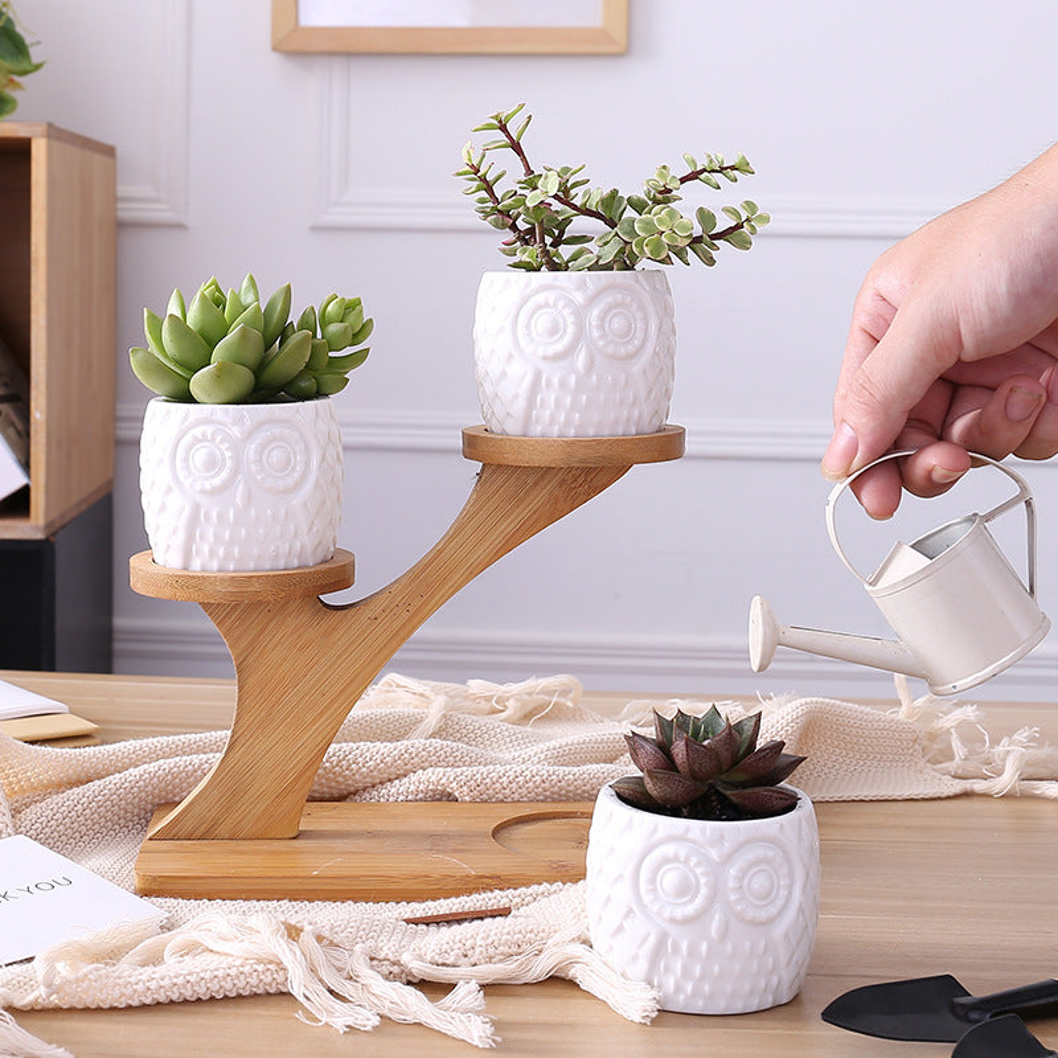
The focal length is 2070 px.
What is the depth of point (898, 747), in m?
0.889
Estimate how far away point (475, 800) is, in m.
0.831
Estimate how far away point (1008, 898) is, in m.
0.753
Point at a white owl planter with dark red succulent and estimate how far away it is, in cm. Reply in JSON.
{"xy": [705, 870], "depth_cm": 65.3}
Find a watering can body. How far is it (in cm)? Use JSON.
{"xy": [933, 603], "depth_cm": 72.0}
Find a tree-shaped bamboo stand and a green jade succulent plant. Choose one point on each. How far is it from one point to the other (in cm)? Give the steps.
Tree-shaped bamboo stand: at (332, 676), depth ≈ 77.1 cm
Green jade succulent plant: at (614, 212), depth ≈ 77.4 cm
Gap in the image plane ≈ 20.3 cm
Depth gap = 77.4 - 77.1 = 0.3 cm
Straight-line distance = √(gap in the image plane² + depth gap²) = √(20.3² + 0.3²) = 20.3 cm
